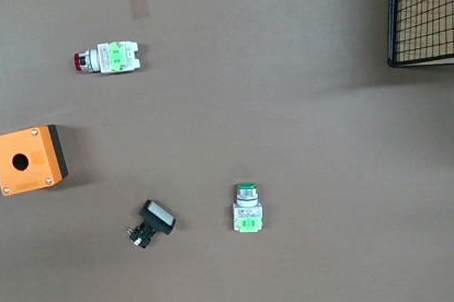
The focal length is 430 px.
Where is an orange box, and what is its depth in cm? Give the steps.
Position in the image: (29, 157)
Edges: (20, 130), (35, 188)
Apparent size = √((35 - 20)² + (188 - 130)²) = 60 px
True size ≈ 7.5 cm
Distance from the camera = focal length · true size / apparent size = 430 · 7.5 / 60 = 53.8 cm
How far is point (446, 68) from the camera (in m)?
0.550
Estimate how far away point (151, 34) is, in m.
0.562
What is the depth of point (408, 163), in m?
0.574
